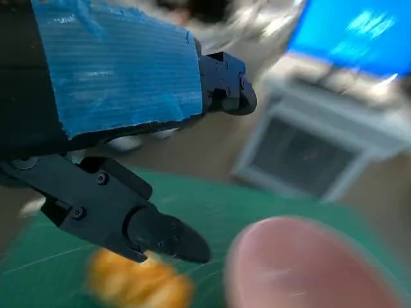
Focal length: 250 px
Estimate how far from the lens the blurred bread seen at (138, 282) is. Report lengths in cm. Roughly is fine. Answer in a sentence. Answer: In camera coordinates, the blurred bread seen at (138, 282) has a depth of 25 cm.
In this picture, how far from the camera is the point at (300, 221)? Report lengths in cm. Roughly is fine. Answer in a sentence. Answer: The z-distance from the camera to the point at (300, 221) is 31 cm.
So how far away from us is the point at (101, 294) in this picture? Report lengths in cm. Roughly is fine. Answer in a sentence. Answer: Looking through the camera, the point at (101, 294) is about 26 cm away.
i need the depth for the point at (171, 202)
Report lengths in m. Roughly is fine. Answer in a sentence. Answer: In this image, the depth of the point at (171, 202) is roughly 0.40 m.
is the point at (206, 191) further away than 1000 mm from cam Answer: no
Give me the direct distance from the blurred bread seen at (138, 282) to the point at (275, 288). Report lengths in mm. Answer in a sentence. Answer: The estimated distance from the point at (275, 288) to the blurred bread seen at (138, 282) is 173 mm.
